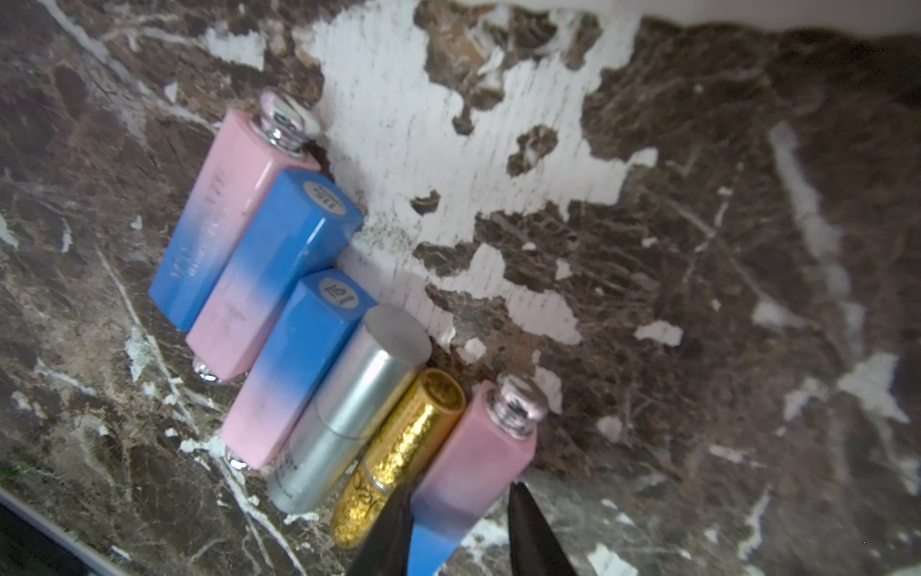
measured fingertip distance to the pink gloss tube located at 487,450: 1.4 cm
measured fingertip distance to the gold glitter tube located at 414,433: 1.7 cm
